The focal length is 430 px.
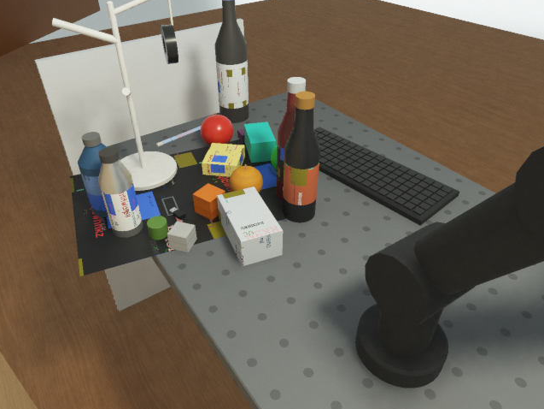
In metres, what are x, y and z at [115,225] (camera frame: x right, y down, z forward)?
(-0.270, 0.036, 0.725)

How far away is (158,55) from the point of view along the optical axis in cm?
125.8

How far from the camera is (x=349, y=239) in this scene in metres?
0.744

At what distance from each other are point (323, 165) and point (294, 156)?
218 mm

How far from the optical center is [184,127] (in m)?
1.066

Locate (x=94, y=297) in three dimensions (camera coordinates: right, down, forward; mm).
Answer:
(-742, 386, 1752)

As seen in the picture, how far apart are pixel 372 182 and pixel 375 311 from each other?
0.331 metres

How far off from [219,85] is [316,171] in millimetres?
440

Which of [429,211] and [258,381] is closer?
[258,381]

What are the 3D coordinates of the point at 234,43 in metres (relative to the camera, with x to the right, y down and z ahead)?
(-0.086, -0.367, 0.966)

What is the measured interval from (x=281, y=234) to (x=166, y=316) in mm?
1163

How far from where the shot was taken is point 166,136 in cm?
102.8

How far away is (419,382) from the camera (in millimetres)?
523

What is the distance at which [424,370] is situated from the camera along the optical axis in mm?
515

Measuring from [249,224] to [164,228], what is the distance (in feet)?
0.513

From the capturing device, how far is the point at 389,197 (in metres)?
0.811

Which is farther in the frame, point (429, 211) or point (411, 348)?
point (429, 211)

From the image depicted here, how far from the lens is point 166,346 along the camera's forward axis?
1.578 meters

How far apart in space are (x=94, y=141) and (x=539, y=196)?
64.2cm

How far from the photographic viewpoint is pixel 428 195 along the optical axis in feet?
2.676
